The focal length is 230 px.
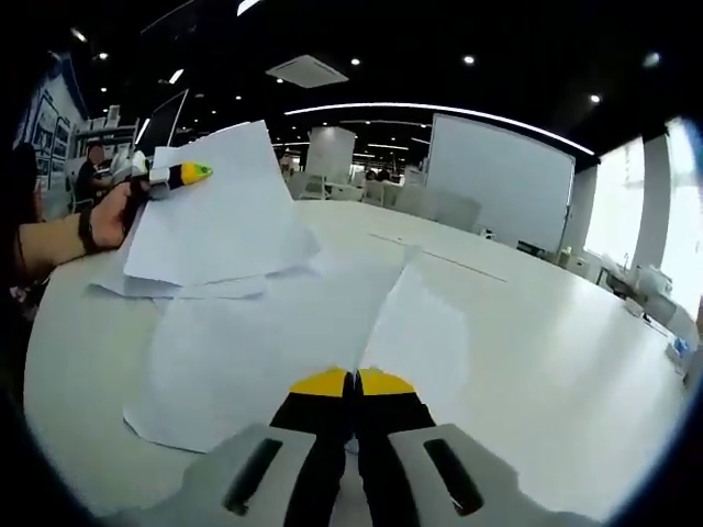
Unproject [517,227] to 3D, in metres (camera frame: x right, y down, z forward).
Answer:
(0.916, -0.216, 1.027)

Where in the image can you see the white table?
(549,340)

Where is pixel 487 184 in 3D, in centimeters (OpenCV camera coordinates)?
(73.1, -44.3, 104.2)

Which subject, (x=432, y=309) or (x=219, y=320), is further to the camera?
(x=432, y=309)

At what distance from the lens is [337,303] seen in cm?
20.4

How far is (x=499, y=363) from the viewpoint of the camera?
0.144m

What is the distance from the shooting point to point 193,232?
0.228 metres

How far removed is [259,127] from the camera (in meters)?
0.320

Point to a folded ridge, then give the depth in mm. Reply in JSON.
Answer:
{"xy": [412, 318], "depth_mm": 197}

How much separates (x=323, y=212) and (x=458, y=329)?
57.9cm

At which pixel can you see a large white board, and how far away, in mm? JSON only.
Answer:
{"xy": [501, 176], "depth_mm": 992}

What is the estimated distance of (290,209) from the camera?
281 mm

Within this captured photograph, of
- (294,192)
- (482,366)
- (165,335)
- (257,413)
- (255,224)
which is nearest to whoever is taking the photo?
(257,413)

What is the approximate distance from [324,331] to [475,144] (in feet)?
4.260

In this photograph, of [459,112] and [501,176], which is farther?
[459,112]

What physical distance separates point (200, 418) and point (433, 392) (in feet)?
0.417

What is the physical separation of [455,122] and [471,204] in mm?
517

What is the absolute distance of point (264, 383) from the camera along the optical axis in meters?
0.107

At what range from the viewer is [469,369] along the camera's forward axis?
0.456 ft

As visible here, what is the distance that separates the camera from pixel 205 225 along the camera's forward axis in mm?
238
